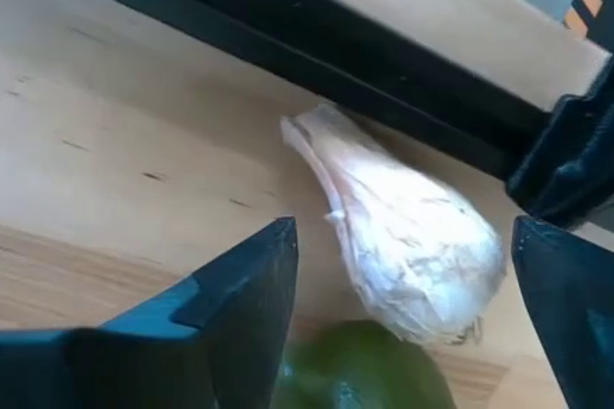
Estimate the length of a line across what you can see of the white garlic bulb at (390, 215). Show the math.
Physical size ≈ 2.9 cm
Edge pixels: (348, 269), (424, 173)
Size in the image = √((424 − 348)² + (269 − 173)²) = 122 px
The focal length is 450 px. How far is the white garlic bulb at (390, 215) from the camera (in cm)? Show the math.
Distance from the camera = focal length × physical size ÷ size in the image = 450 × 2.9 ÷ 122 = 10.7 cm
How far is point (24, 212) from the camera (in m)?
0.114
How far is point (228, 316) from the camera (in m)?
0.063
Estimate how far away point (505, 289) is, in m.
0.146
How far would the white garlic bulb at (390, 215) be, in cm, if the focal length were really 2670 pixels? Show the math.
Distance from the camera = focal length × physical size ÷ size in the image = 2670 × 2.9 ÷ 122 = 63.5 cm
